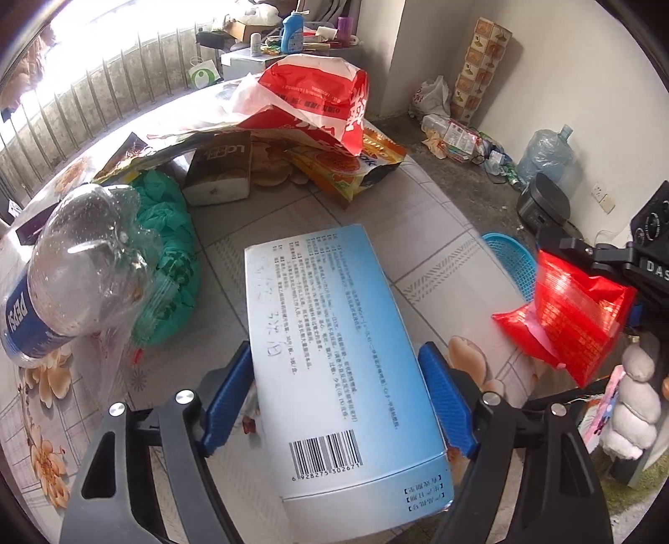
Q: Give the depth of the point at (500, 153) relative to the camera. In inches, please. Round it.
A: 42 in
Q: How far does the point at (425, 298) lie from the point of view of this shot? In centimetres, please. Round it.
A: 17 cm
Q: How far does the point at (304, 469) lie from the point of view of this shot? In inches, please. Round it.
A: 3 in
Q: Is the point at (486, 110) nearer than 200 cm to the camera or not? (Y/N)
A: Y
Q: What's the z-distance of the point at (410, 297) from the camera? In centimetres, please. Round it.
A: 17 cm
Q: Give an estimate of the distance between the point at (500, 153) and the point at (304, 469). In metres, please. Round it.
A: 1.56 m
